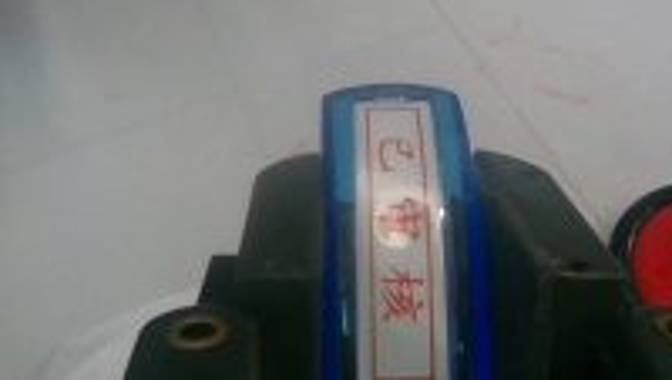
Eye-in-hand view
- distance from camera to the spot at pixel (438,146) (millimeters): 93
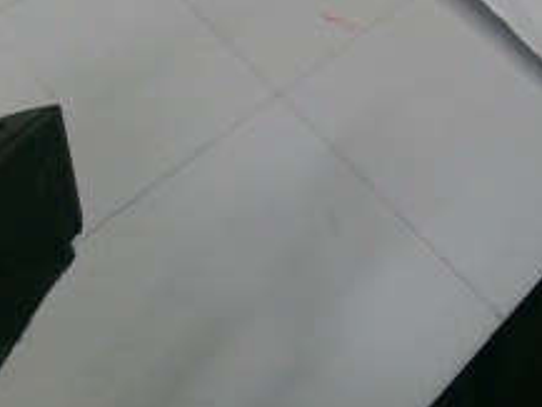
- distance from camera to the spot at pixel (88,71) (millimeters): 195
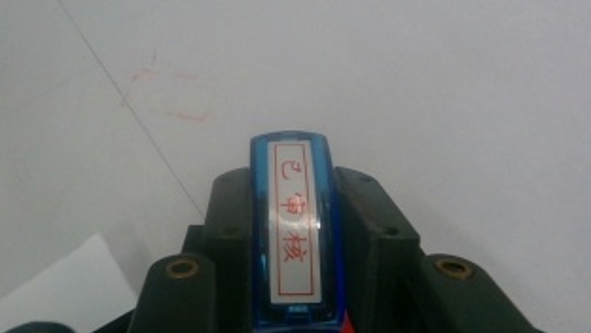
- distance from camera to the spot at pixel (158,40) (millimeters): 207
